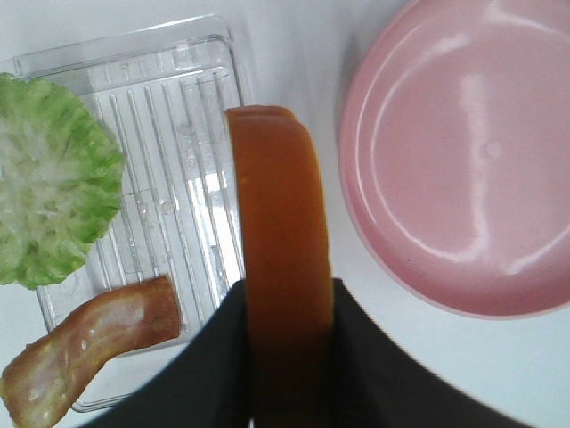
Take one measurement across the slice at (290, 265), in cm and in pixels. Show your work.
True size ≈ 1.7 cm
Opposite edges: (246, 270), (328, 262)
Size in pixels = √((328 − 246)² + (270 − 262)²) = 82 px
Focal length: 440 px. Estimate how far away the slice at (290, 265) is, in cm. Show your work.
Distance from the camera = focal length × true size / size in pixels = 440 × 1.7 / 82 = 9.1 cm
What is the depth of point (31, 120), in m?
0.240
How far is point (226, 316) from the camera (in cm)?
9.5
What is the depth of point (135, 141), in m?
0.282
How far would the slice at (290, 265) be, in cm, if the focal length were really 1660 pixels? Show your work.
Distance from the camera = focal length × true size / size in pixels = 1660 × 1.7 / 82 = 34.4 cm
